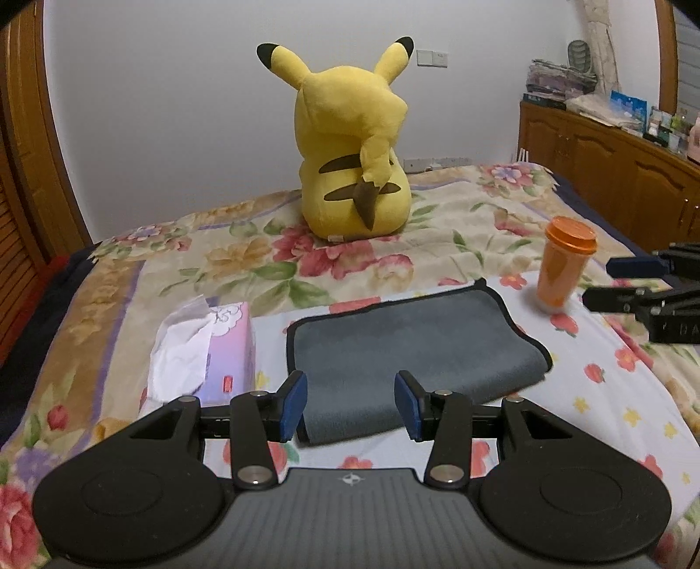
Figure out whether the surface at 173,107 or the surface at 393,478 is nearer the camera.
The surface at 393,478.

How far away from the viewer does the surface at 279,238 sit?
Approx. 694 mm.

what depth is the surface at 158,335 at
Approx. 310 mm.

what depth is the surface at 119,313 at
Approx. 484 mm.

